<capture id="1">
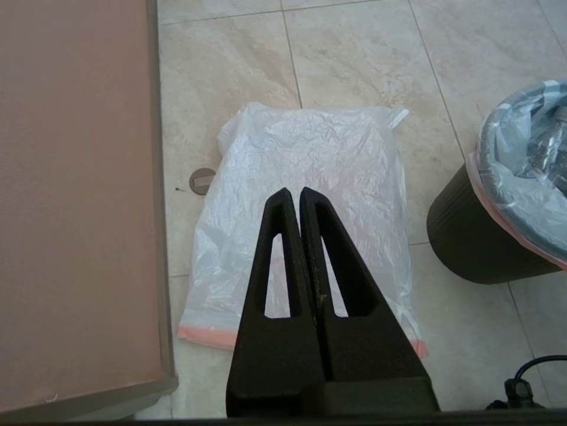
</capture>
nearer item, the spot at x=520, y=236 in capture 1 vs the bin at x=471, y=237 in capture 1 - the spot at x=520, y=236 in capture 1
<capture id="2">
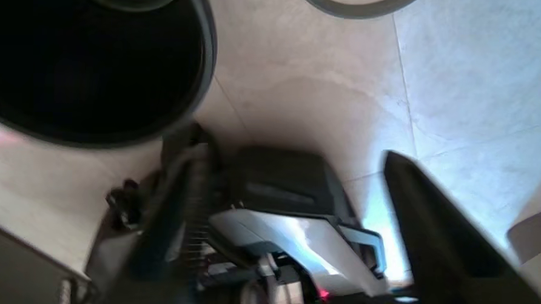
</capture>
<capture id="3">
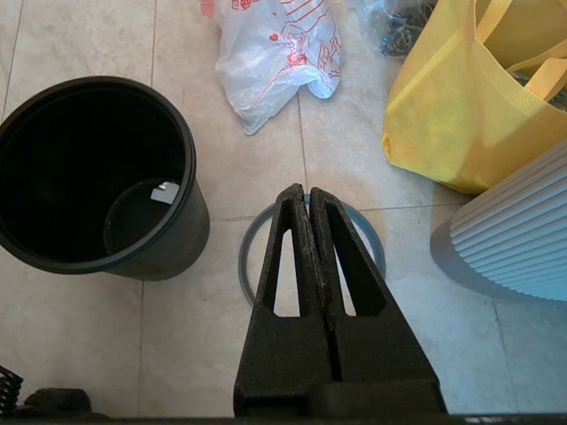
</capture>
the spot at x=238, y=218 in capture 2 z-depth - 56.0 cm
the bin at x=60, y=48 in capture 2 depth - 48.3 cm
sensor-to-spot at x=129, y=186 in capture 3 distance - 71.3 cm
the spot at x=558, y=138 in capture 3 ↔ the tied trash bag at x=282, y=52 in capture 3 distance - 46.9 cm
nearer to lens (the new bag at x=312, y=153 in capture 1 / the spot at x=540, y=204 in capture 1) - the spot at x=540, y=204 in capture 1
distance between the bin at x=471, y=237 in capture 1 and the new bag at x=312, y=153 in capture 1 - 28.3 cm
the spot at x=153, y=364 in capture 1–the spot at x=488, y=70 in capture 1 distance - 89.9 cm
